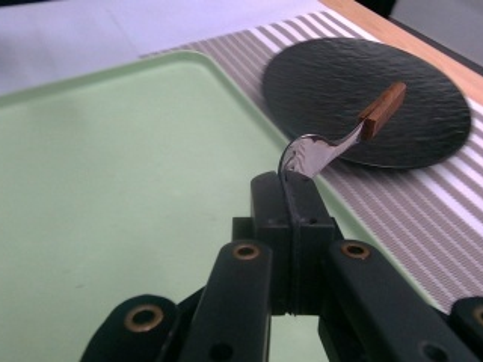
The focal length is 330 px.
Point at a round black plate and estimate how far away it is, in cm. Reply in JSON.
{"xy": [329, 74], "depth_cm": 35.9}
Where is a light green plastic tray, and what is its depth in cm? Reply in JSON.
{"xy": [94, 169], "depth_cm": 27.2}
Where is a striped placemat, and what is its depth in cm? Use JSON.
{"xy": [467, 216], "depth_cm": 26.4}
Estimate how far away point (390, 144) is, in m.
0.293
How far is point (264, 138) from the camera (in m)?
0.304
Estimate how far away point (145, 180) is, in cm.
26.8
